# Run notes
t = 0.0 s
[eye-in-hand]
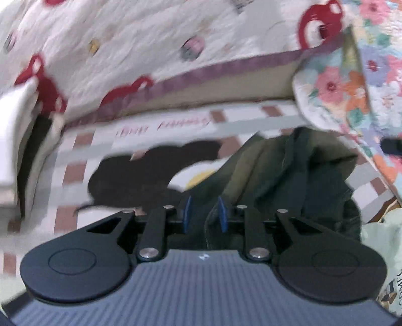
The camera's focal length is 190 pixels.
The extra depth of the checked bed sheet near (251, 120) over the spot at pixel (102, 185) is 0.188 m.
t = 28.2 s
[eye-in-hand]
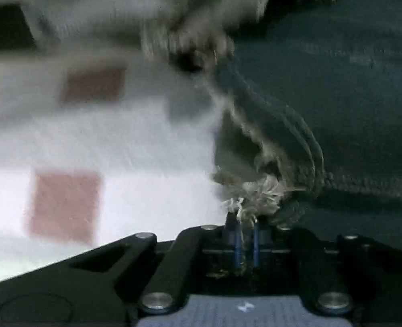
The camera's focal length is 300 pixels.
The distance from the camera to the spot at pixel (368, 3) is 0.225 m.
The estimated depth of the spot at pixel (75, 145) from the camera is 0.216 m.
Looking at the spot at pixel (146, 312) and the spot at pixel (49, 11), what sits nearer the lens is the spot at pixel (146, 312).
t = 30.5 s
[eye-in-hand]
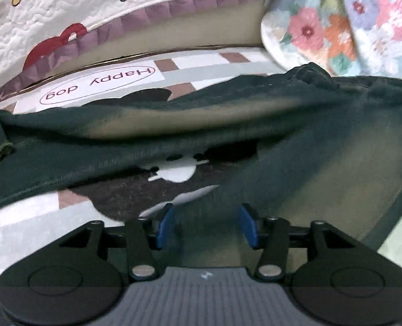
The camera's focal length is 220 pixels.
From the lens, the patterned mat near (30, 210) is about 0.222 m away.
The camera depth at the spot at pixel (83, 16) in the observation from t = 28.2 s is 0.183 m.
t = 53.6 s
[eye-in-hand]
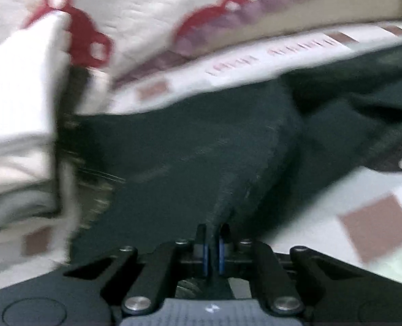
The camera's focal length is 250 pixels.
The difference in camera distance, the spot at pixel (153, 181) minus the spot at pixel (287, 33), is -0.211 m.
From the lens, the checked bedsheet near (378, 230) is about 0.187 m away.
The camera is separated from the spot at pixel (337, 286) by 0.062 m.
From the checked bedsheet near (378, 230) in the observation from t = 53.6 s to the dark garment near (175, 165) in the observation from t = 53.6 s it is 0.237 m.
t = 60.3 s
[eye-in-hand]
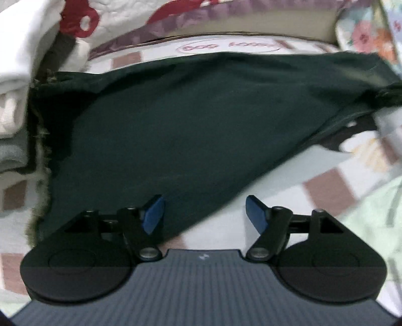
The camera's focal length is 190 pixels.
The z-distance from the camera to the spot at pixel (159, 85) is 0.257 m.
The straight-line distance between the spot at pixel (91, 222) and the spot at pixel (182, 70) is 0.245 m.
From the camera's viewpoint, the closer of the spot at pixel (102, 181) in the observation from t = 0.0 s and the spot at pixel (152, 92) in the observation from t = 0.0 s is the spot at pixel (102, 181) in the observation from t = 0.0 s.
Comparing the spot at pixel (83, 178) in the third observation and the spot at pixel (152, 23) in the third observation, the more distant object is the spot at pixel (152, 23) in the third observation.
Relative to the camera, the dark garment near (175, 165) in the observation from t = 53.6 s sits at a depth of 0.309 m.
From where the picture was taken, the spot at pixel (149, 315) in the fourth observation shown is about 0.057 m away.
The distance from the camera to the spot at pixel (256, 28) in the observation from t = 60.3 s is 0.441 m.
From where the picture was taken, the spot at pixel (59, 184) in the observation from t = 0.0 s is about 0.363 m away.
